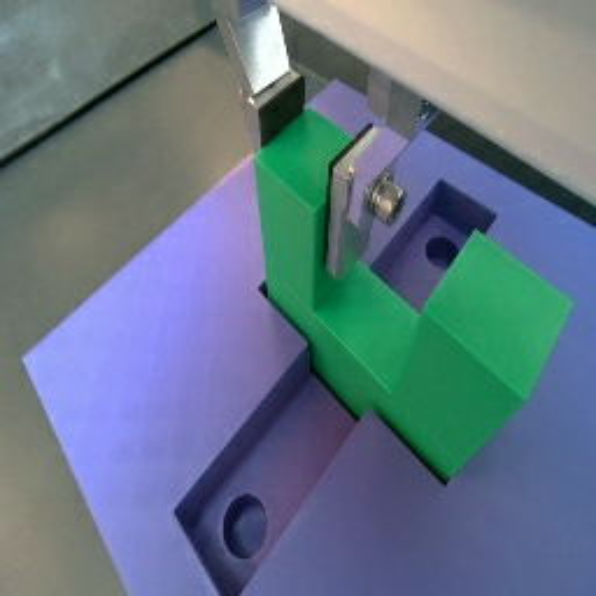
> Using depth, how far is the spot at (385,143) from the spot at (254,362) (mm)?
about 89 millimeters
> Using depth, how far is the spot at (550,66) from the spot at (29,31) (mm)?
about 449 millimeters
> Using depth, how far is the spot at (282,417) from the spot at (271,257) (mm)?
about 57 millimeters
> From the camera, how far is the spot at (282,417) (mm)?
about 172 millimeters
